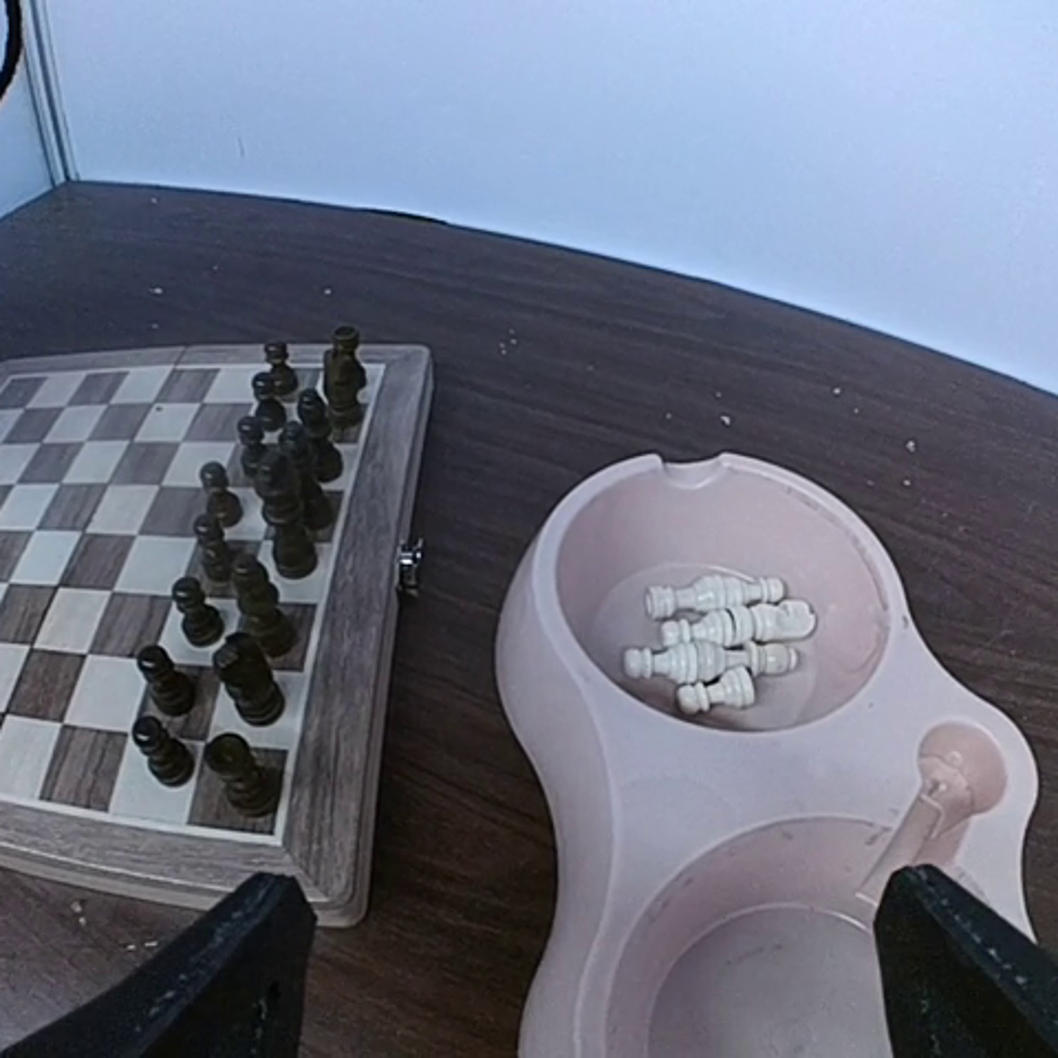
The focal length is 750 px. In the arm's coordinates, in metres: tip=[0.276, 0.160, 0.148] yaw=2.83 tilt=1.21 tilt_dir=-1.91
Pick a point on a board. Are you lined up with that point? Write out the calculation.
Board: pixel (7, 761)
Going straight down, the gripper lands at: (570, 1012)
Offset right in the image ≈ -0.200 m
Offset up in the image ≈ 0.059 m
Image right, in the arm's axes = (cos(yaw), sin(yaw)) = (cos(2.83), sin(2.83)) = (-0.952, 0.307)
Image up, in the arm's axes = (-sin(yaw), cos(yaw)) = (-0.307, -0.952)
Move = offset right × image right + offset up × image up = -0.200 × (-0.952, 0.307) + 0.059 × (-0.307, -0.952) = (0.172, -0.118) m
New position = tip + move = (0.276, 0.160) + (0.172, -0.118) = (0.448, 0.042) m
Distance to move = √(0.172² + (-0.118)²) = 0.209 m
Lined up (within 0.02 m)? 0.209 ≥ 0.02, so no
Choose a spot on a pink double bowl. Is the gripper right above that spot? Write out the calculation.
Pink double bowl: pixel (732, 838)
Going straight down, the gripper lands at: (570, 1012)
Offset right in the image ≈ 0.044 m
Offset up in the image ≈ 0.048 m
Image right, in the arm's axes = (cos(yaw), sin(yaw)) = (cos(2.83), sin(2.83)) = (-0.952, 0.307)
Image up, in the arm's axes = (-sin(yaw), cos(yaw)) = (-0.307, -0.952)
Move = offset right × image right + offset up × image up = 0.044 × (-0.952, 0.307) + 0.048 × (-0.307, -0.952) = (-0.057, -0.032) m
New position = tip + move = (0.276, 0.160) + (-0.057, -0.032) = (0.219, 0.128) m
Distance to move = √((-0.057)² + (-0.032)²) = 0.065 m
Lined up (within 0.02 m)? 0.065 ≥ 0.02, so no
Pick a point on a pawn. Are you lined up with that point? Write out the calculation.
Pawn: pixel (168, 759)
Going straight down, the gripper lands at: (570, 1012)
Offset right in the image ≈ -0.126 m
Offset up in the image ≈ 0.066 m
Image right, in the arm's axes = (cos(yaw), sin(yaw)) = (cos(2.83), sin(2.83)) = (-0.952, 0.307)
Image up, in the arm's axes = (-sin(yaw), cos(yaw)) = (-0.307, -0.952)
Move = offset right × image right + offset up × image up = -0.126 × (-0.952, 0.307) + 0.066 × (-0.307, -0.952) = (0.100, -0.102) m
New position = tip + move = (0.276, 0.160) + (0.100, -0.102) = (0.376, 0.058) m
Distance to move = √(0.100² + (-0.102)²) = 0.143 m
Lined up (within 0.02 m)? 0.143 ≥ 0.02, so no
